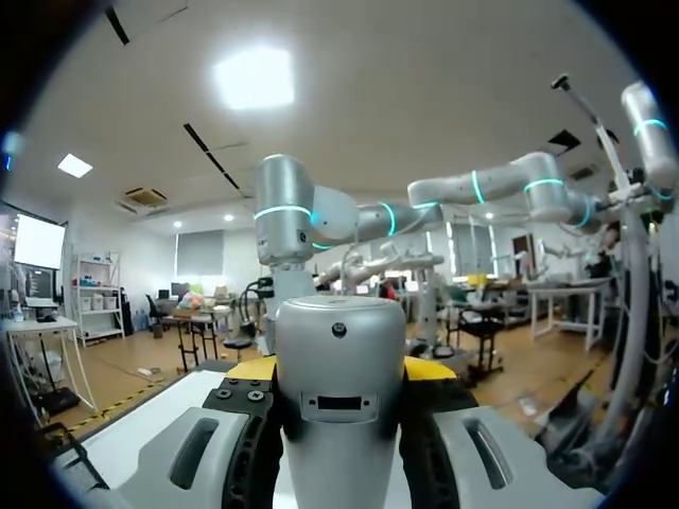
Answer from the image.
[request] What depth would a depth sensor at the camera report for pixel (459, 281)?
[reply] 4.81 m
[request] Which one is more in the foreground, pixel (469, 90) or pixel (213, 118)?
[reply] pixel (469, 90)
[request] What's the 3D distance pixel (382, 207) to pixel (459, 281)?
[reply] 5.01 m
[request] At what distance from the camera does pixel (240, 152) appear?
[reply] 2.33 m
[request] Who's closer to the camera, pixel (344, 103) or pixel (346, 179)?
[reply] pixel (344, 103)
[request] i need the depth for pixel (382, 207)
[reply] 0.58 m
